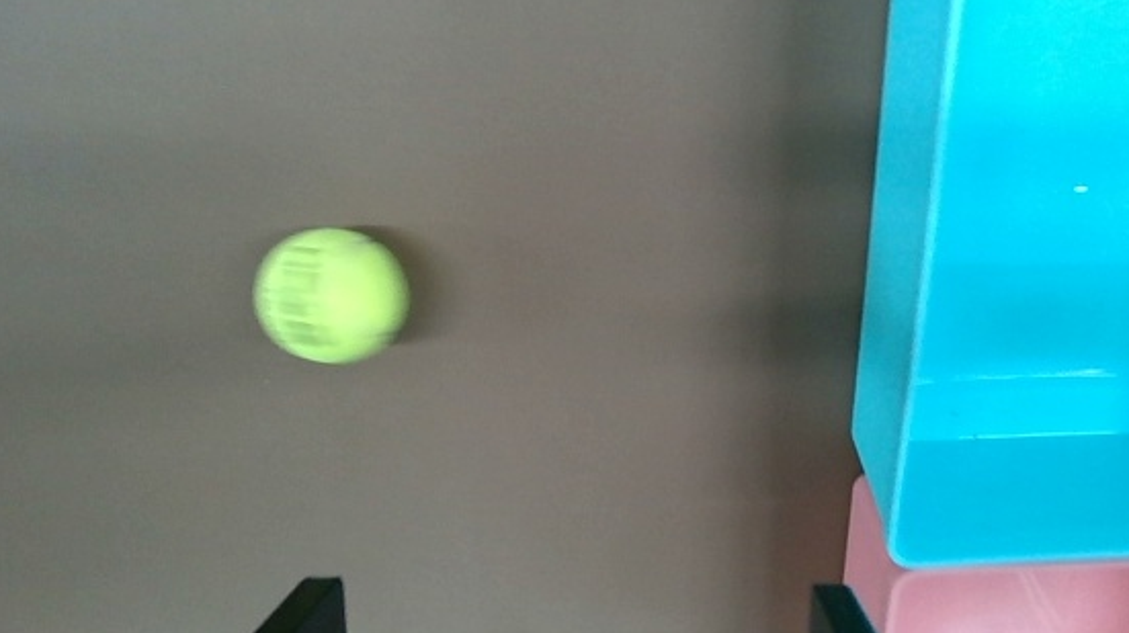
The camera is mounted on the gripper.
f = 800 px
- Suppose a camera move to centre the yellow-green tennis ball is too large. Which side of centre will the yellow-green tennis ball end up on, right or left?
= right
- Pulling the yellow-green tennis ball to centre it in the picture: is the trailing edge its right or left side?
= left
